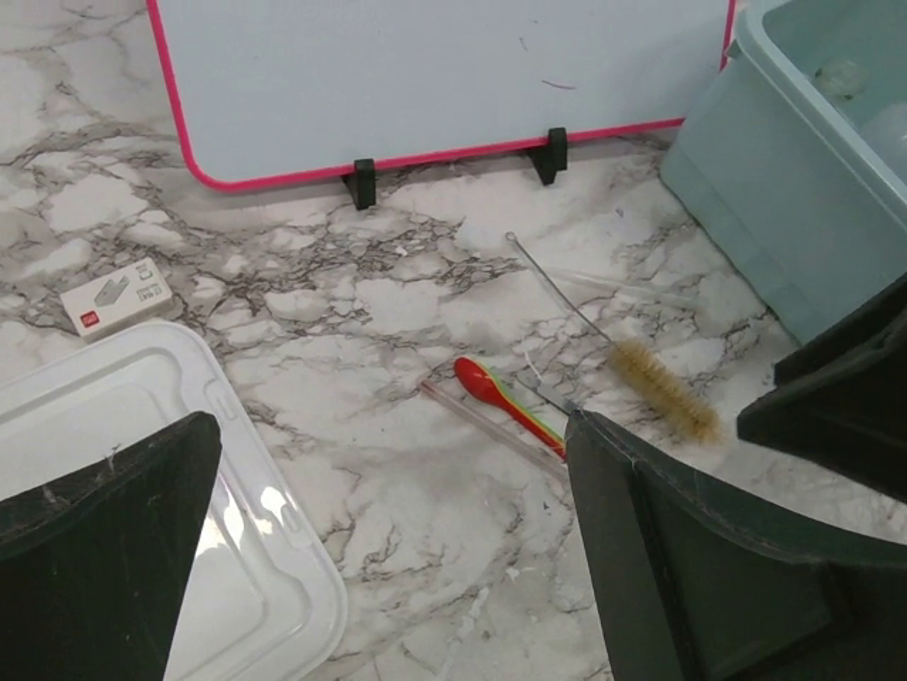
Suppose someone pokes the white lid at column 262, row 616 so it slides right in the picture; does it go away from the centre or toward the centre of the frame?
Toward the centre.
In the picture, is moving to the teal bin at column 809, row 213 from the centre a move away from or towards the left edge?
Away from.
